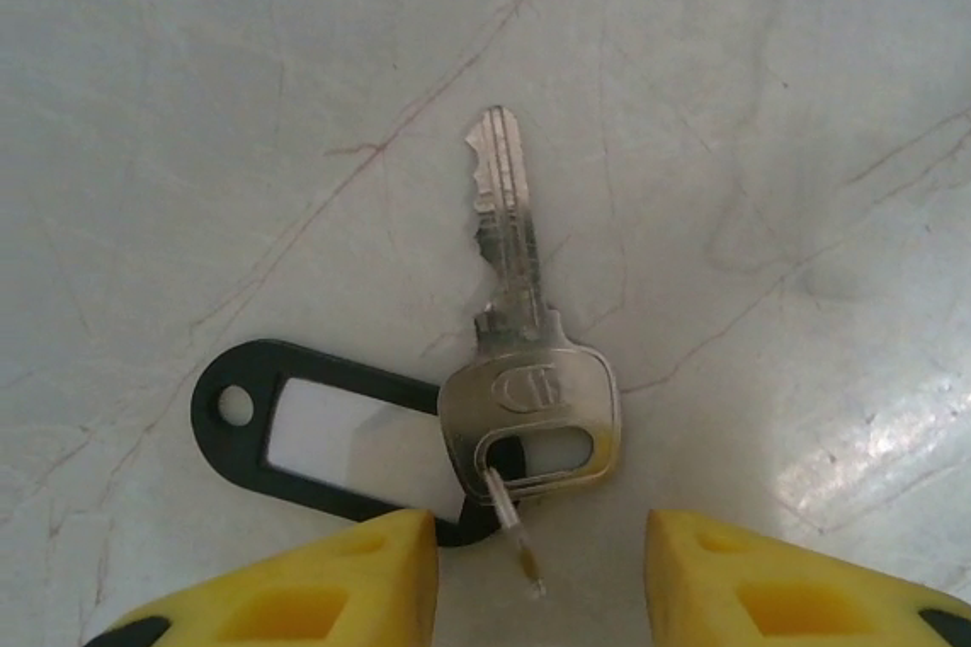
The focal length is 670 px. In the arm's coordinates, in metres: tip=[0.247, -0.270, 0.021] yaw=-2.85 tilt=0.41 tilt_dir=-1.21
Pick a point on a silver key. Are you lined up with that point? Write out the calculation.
Silver key: pixel (531, 380)
Spot straight below the gripper: (540, 536)
Offset right in the picture ≈ 0.000 m
Offset up in the picture ≈ 0.023 m
Picture right, in the arm's axes = (cos(yaw), sin(yaw)) = (cos(-2.85), sin(-2.85)) = (-0.958, -0.287)
Picture up, in the arm's axes = (-sin(yaw), cos(yaw)) = (0.287, -0.958)
Move = offset right · picture right + offset up · picture up = 0.000 · (-0.958, -0.287) + 0.023 · (0.287, -0.958) = (0.007, -0.022) m
Goal = tip + move = (0.247, -0.270) + (0.007, -0.022) = (0.254, -0.292) m
Length of the move = √(0.007² + (-0.022)²) = 0.023 m
Lined up (within 0.02 m)? 0.023 ≥ 0.02, so no
